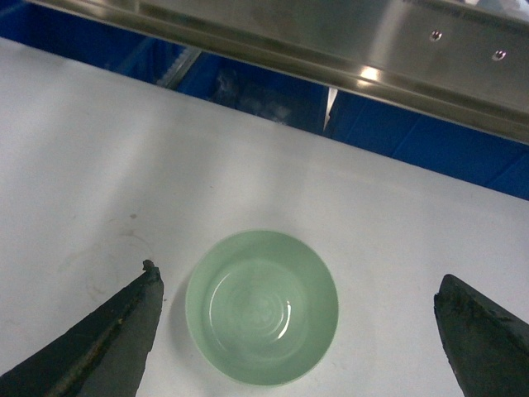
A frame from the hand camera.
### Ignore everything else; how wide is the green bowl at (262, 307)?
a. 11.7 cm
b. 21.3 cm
a

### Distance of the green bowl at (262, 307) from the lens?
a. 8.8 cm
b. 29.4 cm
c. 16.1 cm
b

